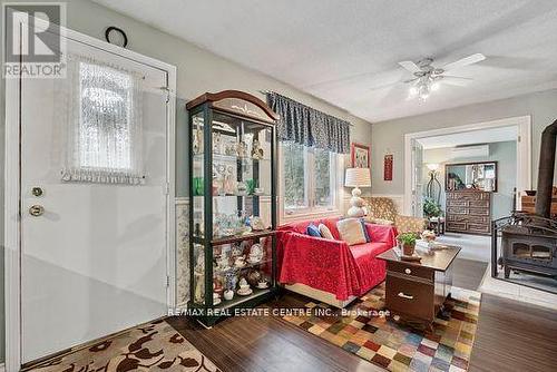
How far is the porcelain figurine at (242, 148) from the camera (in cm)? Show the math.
Edge pixels: (241, 140), (242, 157)
Real size ≈ 16.9 cm
Size in pixels = √((242 - 241)² + (157 - 140)²) = 17 px
Focal length ≈ 260 px
Depth = focal length × real size / size in pixels = 260 × 16.9 / 17 = 258.5 cm
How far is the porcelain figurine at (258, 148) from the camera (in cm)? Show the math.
Edge pixels: (258, 139), (256, 159)
Real size ≈ 21.4 cm
Size in pixels = √((258 - 256)² + (159 - 139)²) = 20 px
Depth = focal length × real size / size in pixels = 260 × 21.4 / 20 = 278.2 cm
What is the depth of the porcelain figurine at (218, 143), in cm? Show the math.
Edge pixels: (217, 132), (217, 153)
Real size ≈ 19.2 cm
Size in pixels = 153 - 132 = 21 px
Depth = focal length × real size / size in pixels = 260 × 19.2 / 21 = 237.7 cm
